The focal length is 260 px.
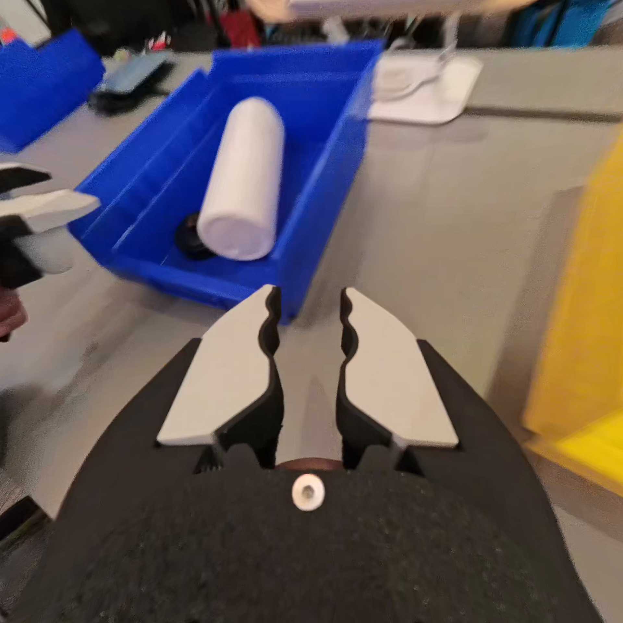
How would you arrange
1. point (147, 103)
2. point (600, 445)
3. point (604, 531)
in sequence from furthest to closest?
1. point (147, 103)
2. point (604, 531)
3. point (600, 445)

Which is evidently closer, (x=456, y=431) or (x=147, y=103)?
(x=456, y=431)

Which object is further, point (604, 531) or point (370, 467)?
point (604, 531)

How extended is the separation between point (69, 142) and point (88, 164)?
0.117 m

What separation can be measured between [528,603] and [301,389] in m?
0.187

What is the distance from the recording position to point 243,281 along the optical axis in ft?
0.924

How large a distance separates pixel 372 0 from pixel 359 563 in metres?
0.418

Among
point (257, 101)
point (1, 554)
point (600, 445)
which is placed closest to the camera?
point (600, 445)

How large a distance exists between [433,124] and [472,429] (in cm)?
41.8

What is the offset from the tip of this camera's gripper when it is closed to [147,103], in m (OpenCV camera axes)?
(-0.332, -0.410, 0.387)

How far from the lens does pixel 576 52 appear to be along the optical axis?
368 millimetres

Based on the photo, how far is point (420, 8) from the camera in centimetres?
25.8

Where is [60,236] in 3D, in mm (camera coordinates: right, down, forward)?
(-198, -59, 206)

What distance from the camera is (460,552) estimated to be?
0.042 m

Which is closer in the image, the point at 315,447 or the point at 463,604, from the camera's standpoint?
the point at 463,604

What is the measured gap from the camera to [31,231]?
18.4cm

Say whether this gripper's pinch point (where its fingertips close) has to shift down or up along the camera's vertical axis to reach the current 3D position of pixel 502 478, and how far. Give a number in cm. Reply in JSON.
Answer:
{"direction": "down", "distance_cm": 4.6}

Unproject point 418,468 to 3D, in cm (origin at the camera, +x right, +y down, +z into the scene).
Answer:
(2.4, 3.5, 5.8)

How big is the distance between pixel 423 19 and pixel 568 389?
2404mm

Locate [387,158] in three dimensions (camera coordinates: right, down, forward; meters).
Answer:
(0.097, -0.196, 0.334)

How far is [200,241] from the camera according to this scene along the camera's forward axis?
290 millimetres

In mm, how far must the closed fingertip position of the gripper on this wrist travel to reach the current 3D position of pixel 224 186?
168

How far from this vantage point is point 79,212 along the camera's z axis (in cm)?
20.7

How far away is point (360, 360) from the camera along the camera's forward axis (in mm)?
84

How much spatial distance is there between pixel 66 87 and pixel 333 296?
0.785 metres

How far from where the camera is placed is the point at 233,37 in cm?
189.9

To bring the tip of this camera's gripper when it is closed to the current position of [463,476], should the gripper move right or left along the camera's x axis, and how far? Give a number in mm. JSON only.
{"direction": "right", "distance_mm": 33}
